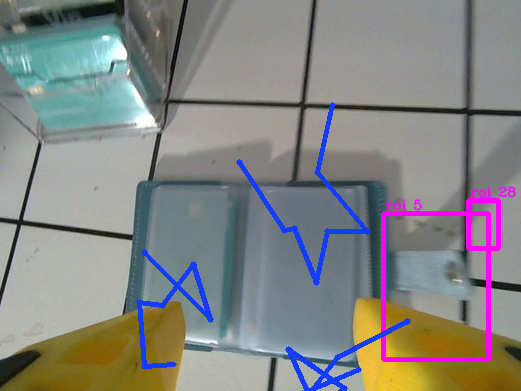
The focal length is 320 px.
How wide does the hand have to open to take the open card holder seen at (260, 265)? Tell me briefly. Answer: Probably around 0.099 meters.
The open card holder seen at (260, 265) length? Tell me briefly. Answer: I'd guess 0.159 meters.
